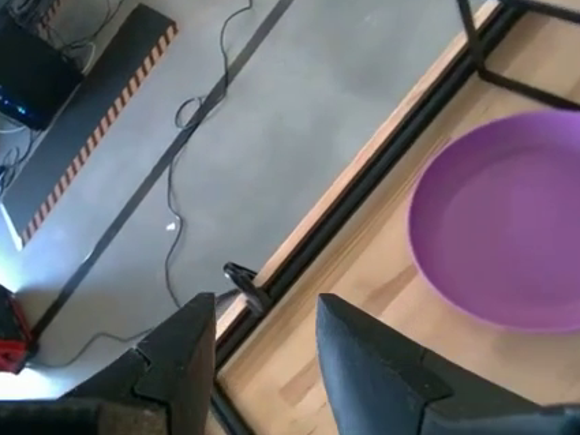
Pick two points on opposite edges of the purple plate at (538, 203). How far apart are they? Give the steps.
True size ≈ 19.3 cm
Opposite edges: (537, 112), (537, 330)
Apparent size = 330 − 112 = 218 px
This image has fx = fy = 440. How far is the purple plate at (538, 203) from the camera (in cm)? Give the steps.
Depth = focal length × true size / apparent size = 440 × 19.3 / 218 = 39.0 cm
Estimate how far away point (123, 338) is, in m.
1.861
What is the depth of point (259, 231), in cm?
162.7
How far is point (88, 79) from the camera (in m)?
2.640
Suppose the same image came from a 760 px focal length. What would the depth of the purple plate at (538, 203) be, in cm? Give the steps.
Depth = focal length × true size / apparent size = 760 × 19.3 / 218 = 67.3 cm
